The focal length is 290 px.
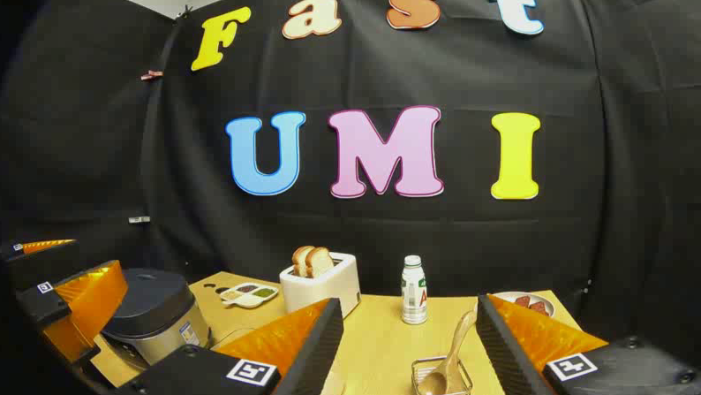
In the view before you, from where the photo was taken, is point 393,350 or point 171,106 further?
point 171,106

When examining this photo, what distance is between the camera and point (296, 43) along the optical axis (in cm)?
92.2

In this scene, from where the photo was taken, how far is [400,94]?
0.858 meters

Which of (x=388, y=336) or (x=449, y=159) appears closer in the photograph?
(x=388, y=336)

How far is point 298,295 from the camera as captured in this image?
2.027ft

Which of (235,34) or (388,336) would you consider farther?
(235,34)

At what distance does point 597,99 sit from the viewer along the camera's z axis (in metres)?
0.682

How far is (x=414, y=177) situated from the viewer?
2.859 ft

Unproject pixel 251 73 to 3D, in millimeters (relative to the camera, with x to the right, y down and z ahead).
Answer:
(-407, -517, 962)

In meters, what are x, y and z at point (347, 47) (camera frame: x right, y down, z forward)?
(-0.036, -0.594, 0.883)

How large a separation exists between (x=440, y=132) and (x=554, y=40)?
0.632m

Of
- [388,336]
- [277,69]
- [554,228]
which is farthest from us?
[277,69]

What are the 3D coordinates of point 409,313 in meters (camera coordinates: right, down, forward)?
(0.127, 0.319, 0.629)

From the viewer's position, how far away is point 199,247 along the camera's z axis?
39.78 inches

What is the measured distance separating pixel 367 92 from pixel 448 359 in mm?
860

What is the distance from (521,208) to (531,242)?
14.2cm

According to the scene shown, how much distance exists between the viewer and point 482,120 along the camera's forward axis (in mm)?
804

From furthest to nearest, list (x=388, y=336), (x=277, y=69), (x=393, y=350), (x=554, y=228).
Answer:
(x=277, y=69) > (x=554, y=228) > (x=388, y=336) > (x=393, y=350)

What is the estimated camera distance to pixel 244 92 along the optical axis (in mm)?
972

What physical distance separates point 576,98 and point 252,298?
4.250ft

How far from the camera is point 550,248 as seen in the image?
0.777 metres

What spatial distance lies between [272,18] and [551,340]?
1300mm

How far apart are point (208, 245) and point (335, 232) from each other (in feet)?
1.713
